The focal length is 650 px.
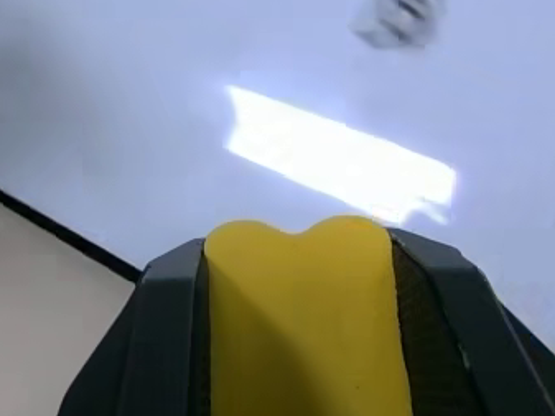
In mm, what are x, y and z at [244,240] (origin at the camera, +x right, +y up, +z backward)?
(-5, -5, -96)

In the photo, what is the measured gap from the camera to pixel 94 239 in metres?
0.223

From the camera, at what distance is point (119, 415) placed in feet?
0.201

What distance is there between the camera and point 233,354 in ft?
0.287

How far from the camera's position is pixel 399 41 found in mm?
193

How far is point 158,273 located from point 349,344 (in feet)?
0.090

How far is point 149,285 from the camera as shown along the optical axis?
7.9cm

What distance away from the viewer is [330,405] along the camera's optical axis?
3.36 inches

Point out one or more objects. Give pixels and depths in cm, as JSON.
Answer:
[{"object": "yellow eraser", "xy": [315, 402], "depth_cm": 8.5}]

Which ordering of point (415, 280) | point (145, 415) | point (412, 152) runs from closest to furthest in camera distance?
point (145, 415) → point (415, 280) → point (412, 152)

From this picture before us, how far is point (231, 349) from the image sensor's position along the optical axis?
88 millimetres

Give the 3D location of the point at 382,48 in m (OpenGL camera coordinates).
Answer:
(0.031, 0.047, -0.195)

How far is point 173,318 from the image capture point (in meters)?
0.073

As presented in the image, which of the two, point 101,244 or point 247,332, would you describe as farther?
point 101,244

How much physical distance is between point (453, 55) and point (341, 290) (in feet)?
0.382

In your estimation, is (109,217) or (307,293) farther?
(109,217)

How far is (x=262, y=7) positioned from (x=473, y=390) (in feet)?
0.566
